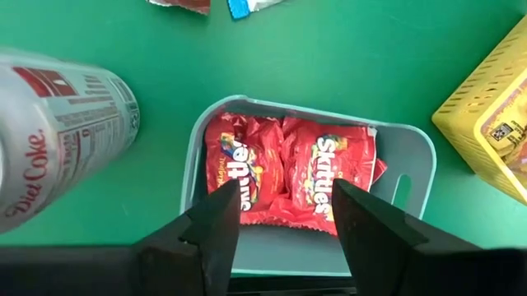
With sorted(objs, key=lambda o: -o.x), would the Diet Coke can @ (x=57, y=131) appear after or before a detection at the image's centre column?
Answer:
After
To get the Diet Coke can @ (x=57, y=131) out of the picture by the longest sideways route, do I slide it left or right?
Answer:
Right
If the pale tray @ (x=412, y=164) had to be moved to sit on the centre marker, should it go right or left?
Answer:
Left
